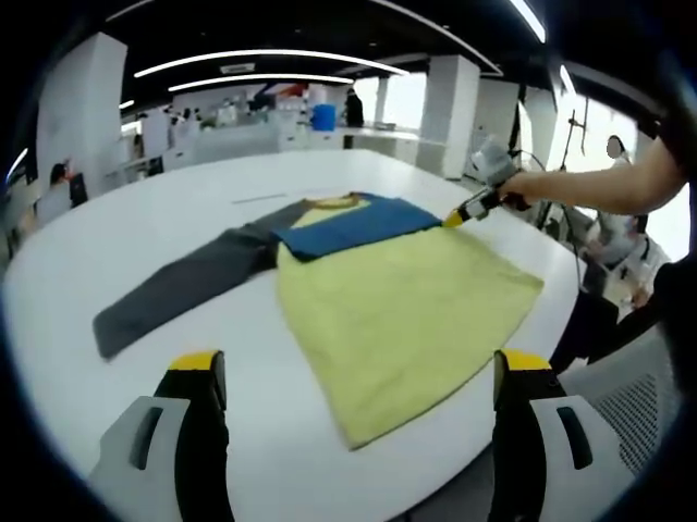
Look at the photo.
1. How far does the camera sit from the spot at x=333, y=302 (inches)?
around 10.1in
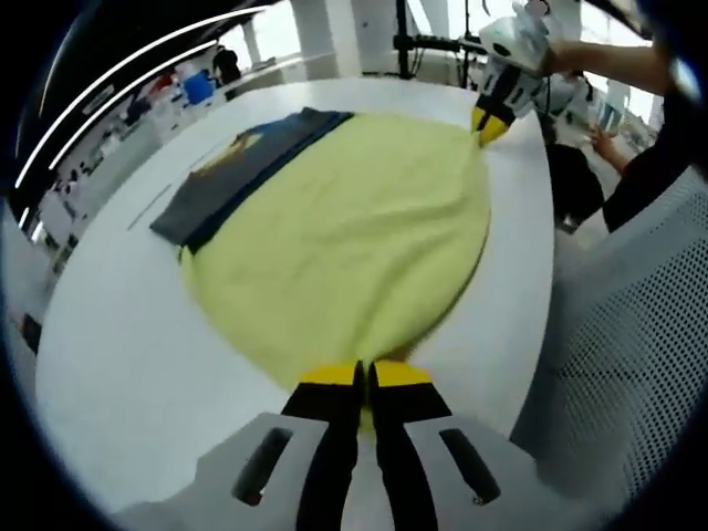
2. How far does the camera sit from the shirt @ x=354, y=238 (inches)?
around 7.0in
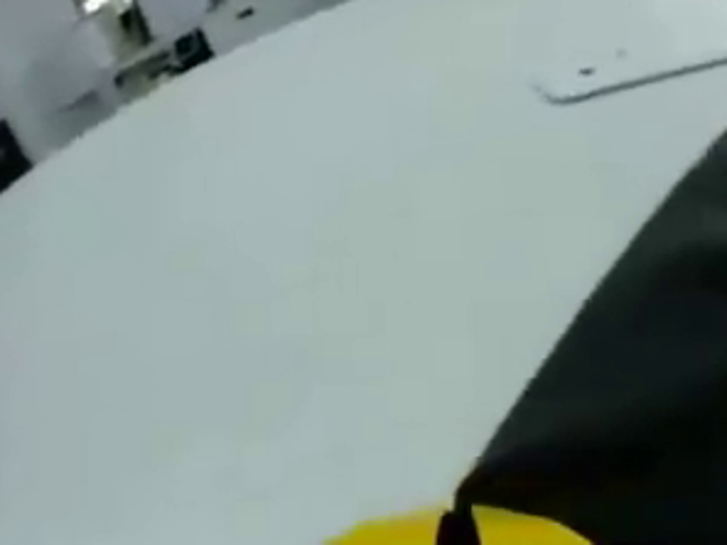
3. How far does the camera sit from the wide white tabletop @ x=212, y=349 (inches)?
around 9.0in
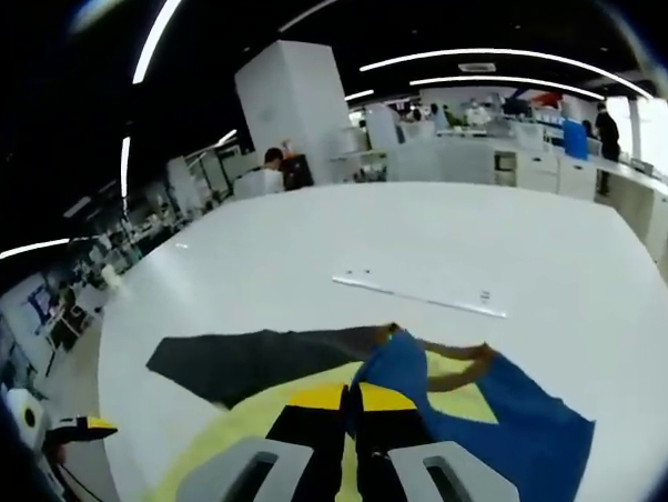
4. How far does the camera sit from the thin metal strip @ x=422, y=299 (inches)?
around 12.5in
